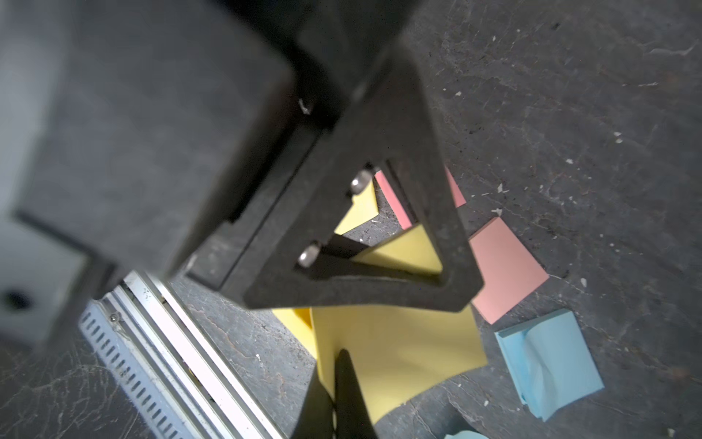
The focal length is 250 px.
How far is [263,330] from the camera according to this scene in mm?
304

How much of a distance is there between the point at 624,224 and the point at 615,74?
0.153 meters

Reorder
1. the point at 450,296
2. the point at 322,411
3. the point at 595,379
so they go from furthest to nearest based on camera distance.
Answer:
the point at 595,379
the point at 450,296
the point at 322,411

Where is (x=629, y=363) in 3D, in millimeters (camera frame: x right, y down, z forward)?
(314, 144, 265)

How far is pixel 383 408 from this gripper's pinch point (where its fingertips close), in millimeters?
32

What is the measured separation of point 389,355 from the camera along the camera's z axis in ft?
0.328

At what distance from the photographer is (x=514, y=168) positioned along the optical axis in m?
0.277

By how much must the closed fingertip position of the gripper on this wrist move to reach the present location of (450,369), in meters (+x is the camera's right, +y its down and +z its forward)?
(0.050, 0.012, 0.015)

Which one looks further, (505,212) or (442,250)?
(505,212)

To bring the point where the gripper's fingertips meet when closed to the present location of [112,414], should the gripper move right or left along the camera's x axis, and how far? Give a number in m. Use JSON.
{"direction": "left", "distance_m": 0.295}

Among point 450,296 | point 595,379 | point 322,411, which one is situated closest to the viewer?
point 322,411

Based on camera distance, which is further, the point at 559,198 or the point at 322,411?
the point at 559,198

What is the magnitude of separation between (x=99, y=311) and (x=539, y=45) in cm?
61.8

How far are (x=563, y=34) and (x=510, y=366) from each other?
34.5cm

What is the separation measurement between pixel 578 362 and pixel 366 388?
308 mm

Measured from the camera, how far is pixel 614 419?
26.6 cm

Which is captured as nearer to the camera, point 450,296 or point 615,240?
point 450,296

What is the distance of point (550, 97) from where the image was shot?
0.275m

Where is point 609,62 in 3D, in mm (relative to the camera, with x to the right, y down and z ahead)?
(298, -161, 270)

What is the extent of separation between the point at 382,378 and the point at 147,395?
370mm

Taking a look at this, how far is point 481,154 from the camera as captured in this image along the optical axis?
0.922ft

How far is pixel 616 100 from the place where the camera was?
0.268 m

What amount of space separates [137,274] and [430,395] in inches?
15.39

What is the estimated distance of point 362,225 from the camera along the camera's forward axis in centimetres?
29.3

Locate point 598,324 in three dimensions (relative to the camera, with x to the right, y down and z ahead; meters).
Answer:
(0.285, 0.106, 0.268)

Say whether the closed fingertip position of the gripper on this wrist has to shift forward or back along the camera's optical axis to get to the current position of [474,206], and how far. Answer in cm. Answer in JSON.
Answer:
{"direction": "forward", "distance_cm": 18.6}

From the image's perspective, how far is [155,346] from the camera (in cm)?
31.8
